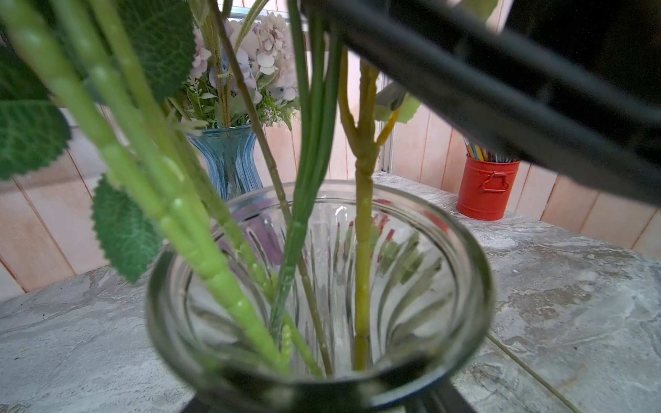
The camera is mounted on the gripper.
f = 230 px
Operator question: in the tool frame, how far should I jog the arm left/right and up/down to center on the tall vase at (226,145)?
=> 4.7 inches left / 1.1 inches up
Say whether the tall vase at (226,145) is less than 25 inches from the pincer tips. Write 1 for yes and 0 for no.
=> 1
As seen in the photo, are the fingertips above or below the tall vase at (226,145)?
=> below
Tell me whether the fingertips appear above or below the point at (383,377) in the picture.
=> above
